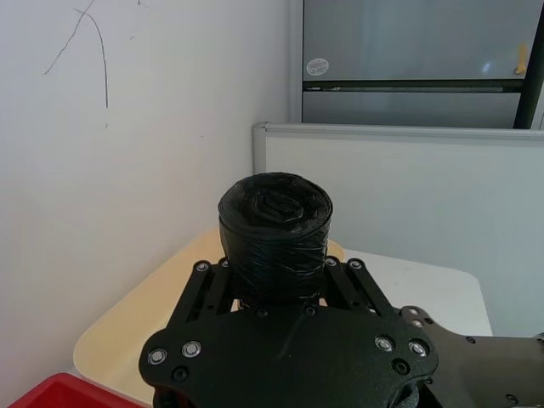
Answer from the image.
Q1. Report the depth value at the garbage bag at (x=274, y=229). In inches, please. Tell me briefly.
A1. Relative to the camera, the garbage bag at (x=274, y=229) sits at a depth of 5.3 inches.

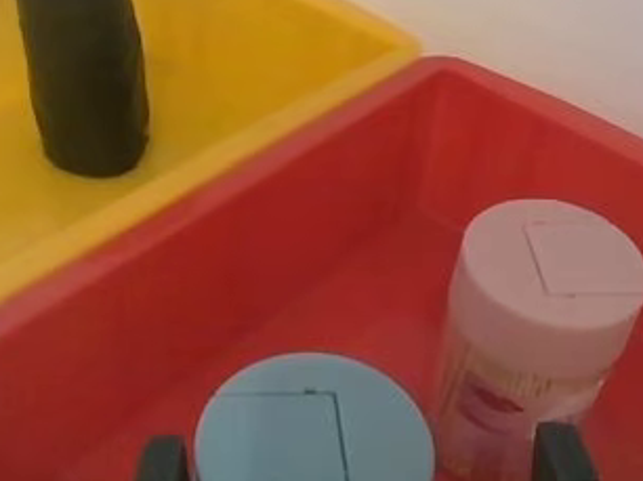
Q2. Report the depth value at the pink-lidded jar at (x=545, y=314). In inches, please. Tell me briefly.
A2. Relative to the camera, the pink-lidded jar at (x=545, y=314) sits at a depth of 8.3 inches.

